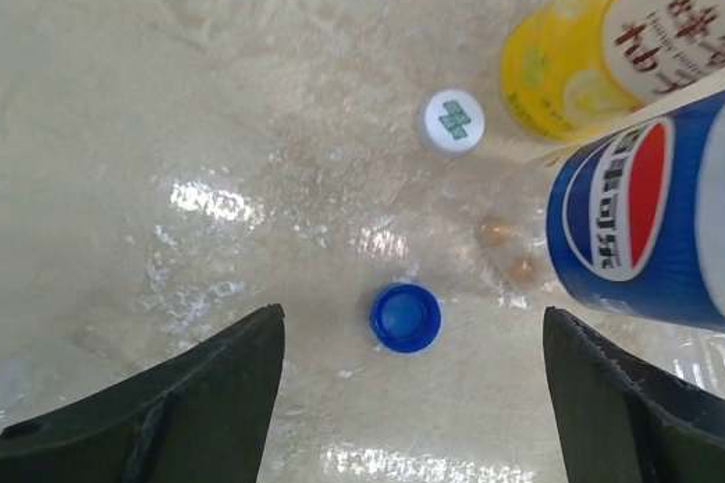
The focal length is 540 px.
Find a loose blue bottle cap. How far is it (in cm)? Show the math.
Position in the image: (407, 316)
Opposite edges: (370, 309), (441, 327)
Apparent size = sqrt((441 - 370)^2 + (327 - 309)^2) = 73 px
Physical size: about 3.2 cm
Depth = focal length * physical size / apparent size = 540 * 3.2 / 73 = 23.7 cm
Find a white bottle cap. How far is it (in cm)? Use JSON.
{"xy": [454, 121], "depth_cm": 24.6}
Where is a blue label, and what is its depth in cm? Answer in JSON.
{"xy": [683, 226], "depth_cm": 13.4}
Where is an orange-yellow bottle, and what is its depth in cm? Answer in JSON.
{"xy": [668, 16], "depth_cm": 15.5}
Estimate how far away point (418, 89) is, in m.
0.255
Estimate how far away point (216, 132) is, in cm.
23.1
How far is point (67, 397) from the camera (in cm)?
21.1
